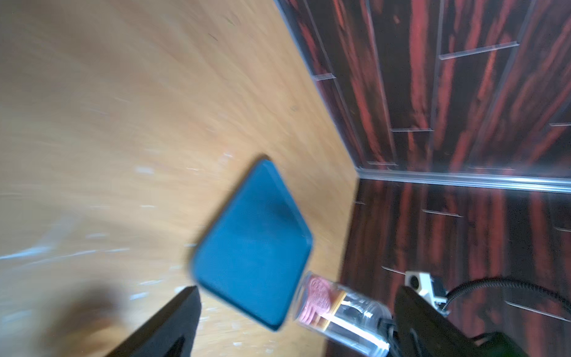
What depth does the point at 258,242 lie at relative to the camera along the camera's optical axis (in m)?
0.395

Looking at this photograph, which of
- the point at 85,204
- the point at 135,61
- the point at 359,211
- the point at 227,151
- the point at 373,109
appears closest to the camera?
the point at 85,204

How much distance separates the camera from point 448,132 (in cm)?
55.9

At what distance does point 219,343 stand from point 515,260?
33.10 inches

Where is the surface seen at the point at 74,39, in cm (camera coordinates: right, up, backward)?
(-17.8, 11.0, -18.3)

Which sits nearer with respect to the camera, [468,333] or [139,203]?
[139,203]

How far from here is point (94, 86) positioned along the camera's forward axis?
194 mm

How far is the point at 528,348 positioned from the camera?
0.516 metres

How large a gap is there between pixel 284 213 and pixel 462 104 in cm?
48.0

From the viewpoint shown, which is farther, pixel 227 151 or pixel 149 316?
pixel 227 151

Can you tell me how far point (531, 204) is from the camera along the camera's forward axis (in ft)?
2.036

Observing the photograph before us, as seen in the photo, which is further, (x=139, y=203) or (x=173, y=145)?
(x=173, y=145)

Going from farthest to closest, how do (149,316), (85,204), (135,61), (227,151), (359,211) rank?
(359,211)
(227,151)
(149,316)
(135,61)
(85,204)

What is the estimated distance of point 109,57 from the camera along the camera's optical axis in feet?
0.662

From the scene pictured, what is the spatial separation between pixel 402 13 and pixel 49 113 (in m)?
0.472

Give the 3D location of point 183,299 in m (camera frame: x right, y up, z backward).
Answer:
(-0.041, -0.046, -0.085)

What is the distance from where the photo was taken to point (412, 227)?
745 mm

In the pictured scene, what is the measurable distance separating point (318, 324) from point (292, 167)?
0.980ft

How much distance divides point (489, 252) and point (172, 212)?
88.1 cm

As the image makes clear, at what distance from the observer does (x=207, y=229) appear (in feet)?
0.995

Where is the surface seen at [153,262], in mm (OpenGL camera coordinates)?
(-153, -92, -245)

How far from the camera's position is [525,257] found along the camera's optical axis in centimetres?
58.1

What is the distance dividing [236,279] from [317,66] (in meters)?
0.463
